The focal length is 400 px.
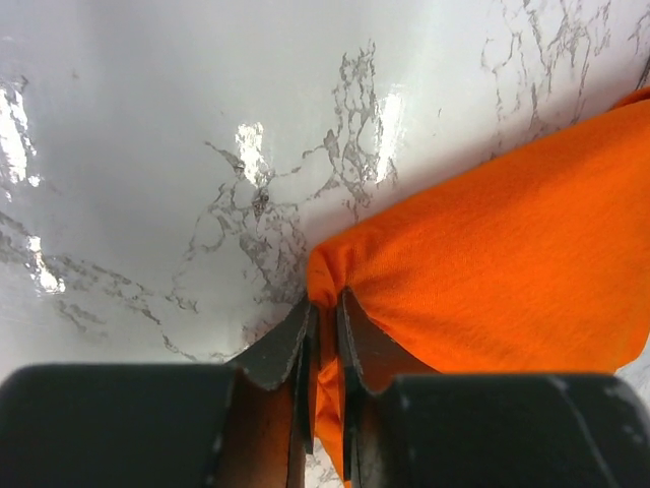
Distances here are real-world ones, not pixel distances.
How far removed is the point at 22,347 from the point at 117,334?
24 millimetres

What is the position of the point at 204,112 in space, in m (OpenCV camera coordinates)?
(-0.033, -0.035, 0.105)

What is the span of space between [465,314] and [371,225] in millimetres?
67

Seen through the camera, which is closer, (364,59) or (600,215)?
(364,59)

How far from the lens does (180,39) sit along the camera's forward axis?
0.312ft

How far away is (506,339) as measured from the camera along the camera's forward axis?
0.195 metres

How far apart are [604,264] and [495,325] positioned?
0.245 ft

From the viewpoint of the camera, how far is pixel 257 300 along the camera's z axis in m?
0.141

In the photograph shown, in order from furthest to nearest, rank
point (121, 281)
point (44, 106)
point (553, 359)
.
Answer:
point (553, 359) → point (121, 281) → point (44, 106)

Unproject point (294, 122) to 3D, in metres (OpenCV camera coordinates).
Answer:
(-0.011, -0.036, 0.118)

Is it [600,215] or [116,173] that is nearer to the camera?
[116,173]

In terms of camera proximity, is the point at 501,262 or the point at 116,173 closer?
the point at 116,173

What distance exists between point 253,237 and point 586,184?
0.145 metres

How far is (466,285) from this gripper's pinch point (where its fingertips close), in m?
0.063

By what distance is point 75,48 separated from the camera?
0.087 metres

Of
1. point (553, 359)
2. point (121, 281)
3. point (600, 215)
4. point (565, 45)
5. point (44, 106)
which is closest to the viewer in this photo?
point (44, 106)

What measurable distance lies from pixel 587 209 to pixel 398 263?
100 millimetres

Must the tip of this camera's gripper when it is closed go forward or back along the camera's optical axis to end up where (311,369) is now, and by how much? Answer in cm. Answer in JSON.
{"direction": "back", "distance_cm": 3.9}

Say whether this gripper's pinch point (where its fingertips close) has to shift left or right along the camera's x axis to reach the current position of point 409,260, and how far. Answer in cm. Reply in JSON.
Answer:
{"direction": "right", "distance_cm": 3.2}

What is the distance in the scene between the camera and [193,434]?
1.29 inches

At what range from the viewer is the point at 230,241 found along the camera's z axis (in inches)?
4.96

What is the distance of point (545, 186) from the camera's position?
0.163 m

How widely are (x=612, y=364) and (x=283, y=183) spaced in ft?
0.863

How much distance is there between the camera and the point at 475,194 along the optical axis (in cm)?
15.4

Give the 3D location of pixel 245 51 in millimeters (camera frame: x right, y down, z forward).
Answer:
(-22, -51, 103)

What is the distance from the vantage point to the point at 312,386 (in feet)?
0.389

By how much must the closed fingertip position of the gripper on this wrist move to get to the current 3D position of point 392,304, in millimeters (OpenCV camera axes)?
(26, 4, 7)
